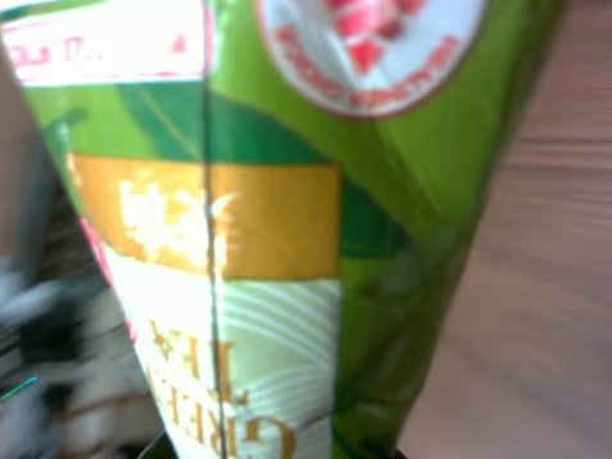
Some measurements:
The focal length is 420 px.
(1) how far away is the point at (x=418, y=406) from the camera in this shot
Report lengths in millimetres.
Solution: 379 millimetres
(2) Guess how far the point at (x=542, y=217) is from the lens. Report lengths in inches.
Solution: 13.1 inches
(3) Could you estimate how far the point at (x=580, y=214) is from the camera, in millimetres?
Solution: 313 millimetres
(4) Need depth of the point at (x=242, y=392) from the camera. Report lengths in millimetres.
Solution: 63 millimetres
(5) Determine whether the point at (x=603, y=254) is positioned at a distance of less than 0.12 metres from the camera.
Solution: no
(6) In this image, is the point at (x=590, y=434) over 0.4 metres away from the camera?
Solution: no
